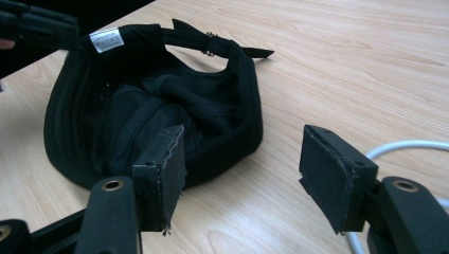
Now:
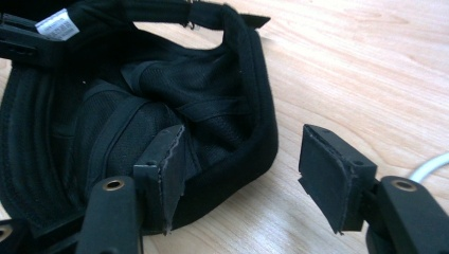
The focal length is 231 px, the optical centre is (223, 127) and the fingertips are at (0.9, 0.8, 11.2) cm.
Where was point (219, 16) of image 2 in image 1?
[227, 48]
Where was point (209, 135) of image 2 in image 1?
[211, 130]
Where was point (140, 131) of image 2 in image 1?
[158, 124]
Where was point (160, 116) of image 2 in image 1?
[174, 114]
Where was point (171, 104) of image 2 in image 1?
[183, 104]
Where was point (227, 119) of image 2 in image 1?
[226, 119]
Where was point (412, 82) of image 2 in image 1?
[369, 93]
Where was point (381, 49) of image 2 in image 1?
[348, 68]
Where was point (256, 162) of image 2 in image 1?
[242, 150]
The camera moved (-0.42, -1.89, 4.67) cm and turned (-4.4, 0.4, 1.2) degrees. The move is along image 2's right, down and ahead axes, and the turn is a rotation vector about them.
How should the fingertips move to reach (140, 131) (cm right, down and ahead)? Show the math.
Same point in image 1: (158, 124)
Lens distortion: small
Corrected for the turn = (158, 124) rotated by (4.4, -0.4, -1.2) degrees = (156, 108)
Parallax in y = 108 − 131 = -23 px
Pixels from centre = 108 − 127 = -19 px
Depth = (focal length × move down − pixels from centre × move ahead) ÷ parallax = (231 × (-1.89) − (-19) × 4.67) ÷ (-23) = (-436.59 − (-88.73)) ÷ (-23) = -347.86 ÷ (-23) = 15.1 cm
Right of the camera = (x − centre x) × depth ÷ focal length = (140 − 223) × 15.1 ÷ 231 = -5.4 cm
Down from the camera = (y − centre y) × depth ÷ focal length = (131 − 127) × 15.1 ÷ 231 = 0.3 cm
Offset = (right, down, depth) − fingertips = (-5.4, 0.3, 15.1) − (0.9, 0.8, 11.2) = (-6.3, -0.5, 3.9) cm
Is that point where the fingertips would close? no
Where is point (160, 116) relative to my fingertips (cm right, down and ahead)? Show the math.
Same point in image 1: (174, 114)
Lens distortion: small
Corrected for the turn = (174, 114) rotated by (4.4, -0.4, -1.2) degrees = (172, 97)
Parallax in y = 97 − 116 = -19 px
Pixels from centre = 97 − 127 = -30 px
Depth = (focal length × move down − pixels from centre × move ahead) ÷ parallax = (231 × (-1.89) − (-30) × 4.67) ÷ (-19) = (-436.59 − (-140.1)) ÷ (-19) = -296.49 ÷ (-19) = 15.6 cm
Right of the camera = (x − centre x) × depth ÷ focal length = (160 − 223) × 15.6 ÷ 231 = -4.3 cm
Down from the camera = (y − centre y) × depth ÷ focal length = (116 − 127) × 15.6 ÷ 231 = -0.7 cm
Offset = (right, down, depth) − fingertips = (-4.3, -0.7, 15.6) − (0.9, 0.8, 11.2) = (-5.2, -1.5, 4.4) cm
Is that point where the fingertips would close? no
